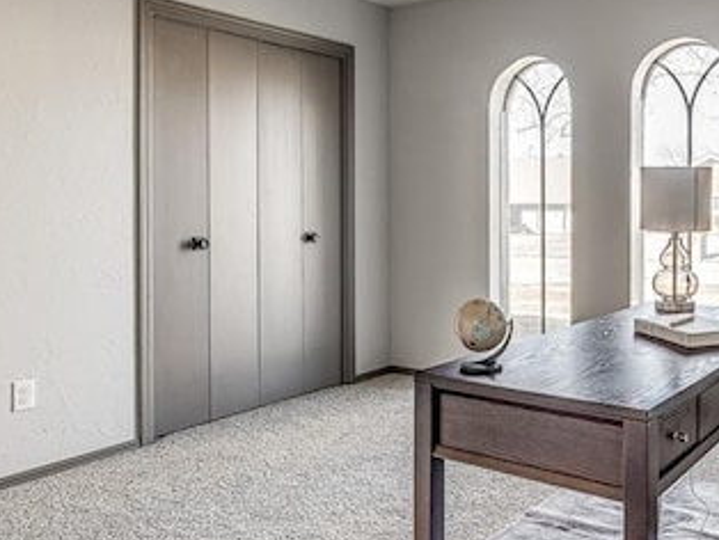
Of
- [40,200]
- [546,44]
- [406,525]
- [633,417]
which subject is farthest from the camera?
[546,44]

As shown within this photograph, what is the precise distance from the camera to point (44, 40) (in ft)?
11.8

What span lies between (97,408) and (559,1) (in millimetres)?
3205

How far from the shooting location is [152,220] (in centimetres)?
406

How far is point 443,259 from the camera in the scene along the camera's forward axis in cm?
504

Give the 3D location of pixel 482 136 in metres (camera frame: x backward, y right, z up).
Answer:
(-4.77, 0.77, 0.84)

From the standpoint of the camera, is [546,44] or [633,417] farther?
[546,44]

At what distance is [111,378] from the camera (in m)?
3.95

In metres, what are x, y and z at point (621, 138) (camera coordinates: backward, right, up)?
(-4.10, 1.44, 0.73)

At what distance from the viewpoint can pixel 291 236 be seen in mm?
4773

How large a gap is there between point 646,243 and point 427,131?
1637 mm

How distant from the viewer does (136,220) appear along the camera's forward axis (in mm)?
3983

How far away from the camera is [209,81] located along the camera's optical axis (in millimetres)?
4247

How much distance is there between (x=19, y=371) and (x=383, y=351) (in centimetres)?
235

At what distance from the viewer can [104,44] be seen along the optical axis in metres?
3.81

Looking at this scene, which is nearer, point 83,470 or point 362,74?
point 83,470

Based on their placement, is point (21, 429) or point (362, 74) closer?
point (21, 429)

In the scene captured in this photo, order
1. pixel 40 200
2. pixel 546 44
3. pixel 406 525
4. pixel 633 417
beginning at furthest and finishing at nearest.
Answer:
pixel 546 44 → pixel 40 200 → pixel 406 525 → pixel 633 417

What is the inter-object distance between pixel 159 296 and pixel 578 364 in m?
2.83

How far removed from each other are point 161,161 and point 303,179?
0.96m

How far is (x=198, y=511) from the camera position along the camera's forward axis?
3180 millimetres

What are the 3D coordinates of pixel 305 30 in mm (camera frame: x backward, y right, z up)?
(-4687, -302, 1422)

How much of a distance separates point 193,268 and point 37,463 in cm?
113
